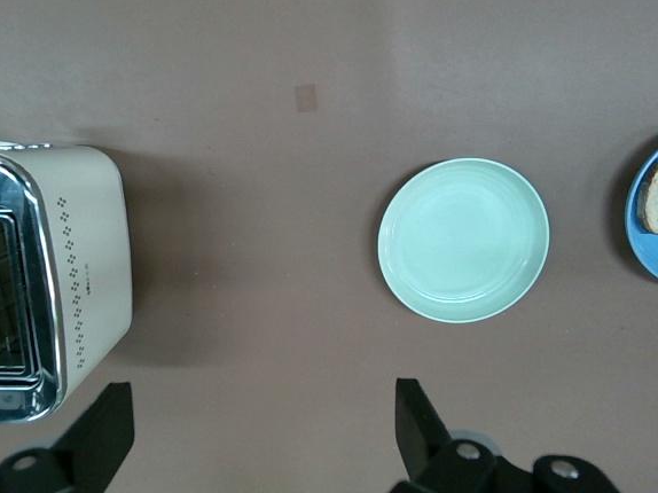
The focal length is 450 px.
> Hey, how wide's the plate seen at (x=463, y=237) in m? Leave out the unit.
0.196
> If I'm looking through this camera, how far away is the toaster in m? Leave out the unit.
0.361
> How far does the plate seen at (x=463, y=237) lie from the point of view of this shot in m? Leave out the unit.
0.529
